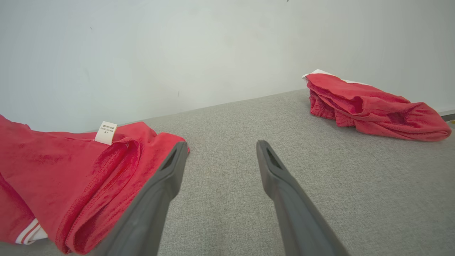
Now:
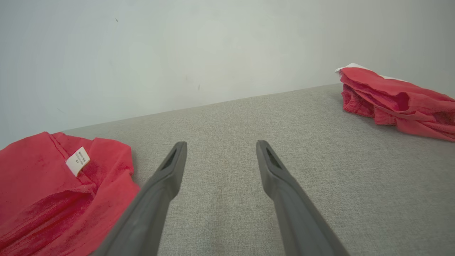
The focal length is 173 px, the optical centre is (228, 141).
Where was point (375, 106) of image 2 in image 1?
[335, 109]
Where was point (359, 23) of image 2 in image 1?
[327, 30]
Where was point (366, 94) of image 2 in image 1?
[327, 99]
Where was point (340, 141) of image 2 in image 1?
[305, 143]
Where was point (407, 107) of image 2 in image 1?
[361, 110]
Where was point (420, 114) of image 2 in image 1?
[374, 116]
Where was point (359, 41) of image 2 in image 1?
[328, 47]
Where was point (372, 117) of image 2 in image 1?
[334, 119]
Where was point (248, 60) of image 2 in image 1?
[225, 67]
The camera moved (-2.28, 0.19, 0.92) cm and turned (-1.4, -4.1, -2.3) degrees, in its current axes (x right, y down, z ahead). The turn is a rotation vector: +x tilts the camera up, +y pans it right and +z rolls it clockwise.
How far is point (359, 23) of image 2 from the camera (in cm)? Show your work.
Match in image 1: (327, 30)
Lens distortion: too large to triangulate
Estimated depth ≈ 47.9 cm
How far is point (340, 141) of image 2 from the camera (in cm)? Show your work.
Match in image 1: (305, 143)
Lens distortion: small
Without the rotation = (305, 143) rotated by (1.4, 4.1, 2.3) degrees = (320, 142)
Shift in x = 320 - 340 = -20 px
Pixels from centre = 320 - 228 = 92 px
Depth = (focal length × move right - pixels from centre × move ahead) / shift = (173 × (-2.28) - 92 × 0.92) / (-20) = (-394.44 - 84.64) / (-20) = -479.08 / (-20) = 24.0 cm
